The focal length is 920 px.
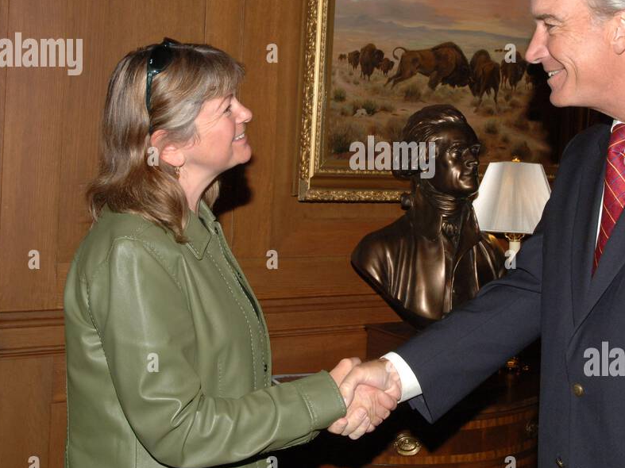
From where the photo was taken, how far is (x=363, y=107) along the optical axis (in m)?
4.19

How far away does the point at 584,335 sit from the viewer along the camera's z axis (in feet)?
7.25

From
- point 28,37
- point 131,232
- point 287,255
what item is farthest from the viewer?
point 287,255

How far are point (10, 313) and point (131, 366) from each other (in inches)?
61.2

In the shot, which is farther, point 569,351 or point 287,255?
point 287,255

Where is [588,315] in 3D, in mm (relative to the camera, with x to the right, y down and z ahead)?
(675, 200, 2200)

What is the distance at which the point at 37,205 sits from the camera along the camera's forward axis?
140 inches

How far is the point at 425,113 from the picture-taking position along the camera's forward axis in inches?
157

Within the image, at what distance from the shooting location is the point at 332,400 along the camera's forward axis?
2.41 m

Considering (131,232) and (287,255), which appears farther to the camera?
(287,255)

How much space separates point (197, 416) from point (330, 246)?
2.06 meters

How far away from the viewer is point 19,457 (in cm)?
359

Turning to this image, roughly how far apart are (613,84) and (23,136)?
220 cm

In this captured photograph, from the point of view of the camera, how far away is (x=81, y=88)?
3.59 meters

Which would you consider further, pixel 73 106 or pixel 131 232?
pixel 73 106

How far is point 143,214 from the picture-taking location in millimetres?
2301

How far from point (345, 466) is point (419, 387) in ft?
2.46

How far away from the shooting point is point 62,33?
352 centimetres

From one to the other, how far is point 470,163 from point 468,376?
48.4 inches

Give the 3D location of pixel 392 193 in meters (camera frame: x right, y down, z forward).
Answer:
(0.38, -0.19, 4.30)

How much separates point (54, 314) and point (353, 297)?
1.35 meters

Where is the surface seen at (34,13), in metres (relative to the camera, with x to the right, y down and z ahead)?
(-1.03, -0.82, 3.46)

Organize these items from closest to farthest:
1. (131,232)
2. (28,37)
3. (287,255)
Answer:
(131,232) → (28,37) → (287,255)
